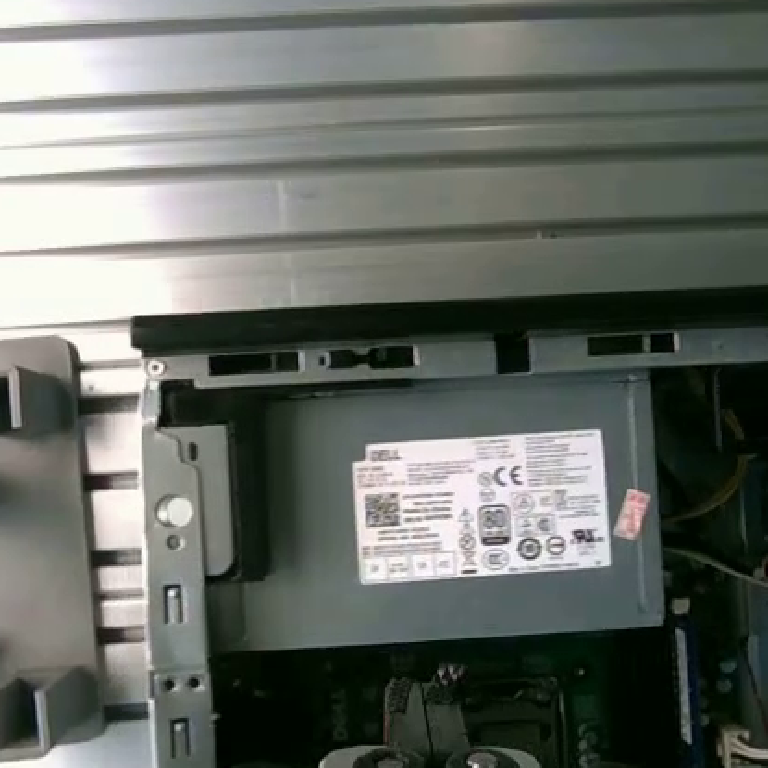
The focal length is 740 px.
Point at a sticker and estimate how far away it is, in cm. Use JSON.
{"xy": [500, 504], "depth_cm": 22.6}
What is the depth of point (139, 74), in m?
0.384
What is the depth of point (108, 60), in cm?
38.4
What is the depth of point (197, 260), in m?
0.382
